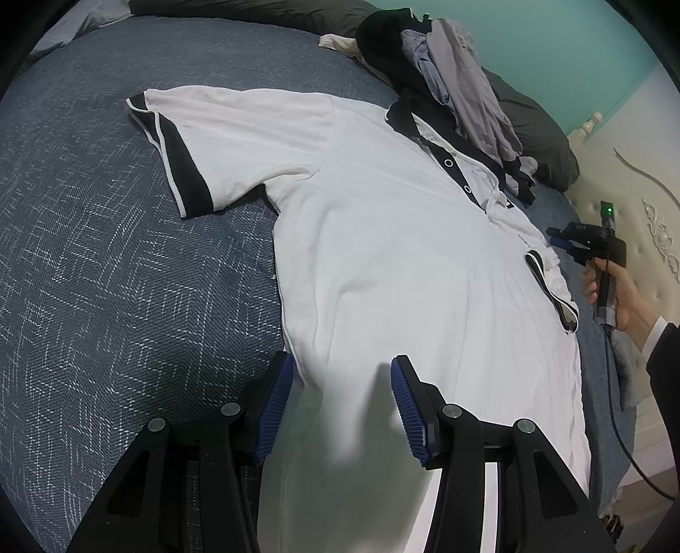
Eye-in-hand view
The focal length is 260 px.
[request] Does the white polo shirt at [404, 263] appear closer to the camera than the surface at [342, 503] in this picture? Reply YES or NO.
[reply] NO
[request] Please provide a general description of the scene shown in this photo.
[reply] A white garment with dark trim is spread out on a bed with a dark, textured cover, and a pile of other clothes lies beyond it. Two dark gripper jaws with blue pads reach in from the bottom of the view. At the right, a person's hand holds a dark handheld device with a cable.
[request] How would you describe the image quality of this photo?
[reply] The photo is fairly clear overall, with somewhat soft detail and a wide-angle view that darkens at the corners.
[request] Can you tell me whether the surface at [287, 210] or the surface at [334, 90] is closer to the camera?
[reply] the surface at [287, 210]
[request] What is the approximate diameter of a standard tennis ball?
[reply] A standard tennis ball is approximately 6.7 centimetres in diameter.
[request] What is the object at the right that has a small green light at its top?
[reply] A dark handheld device with a cable
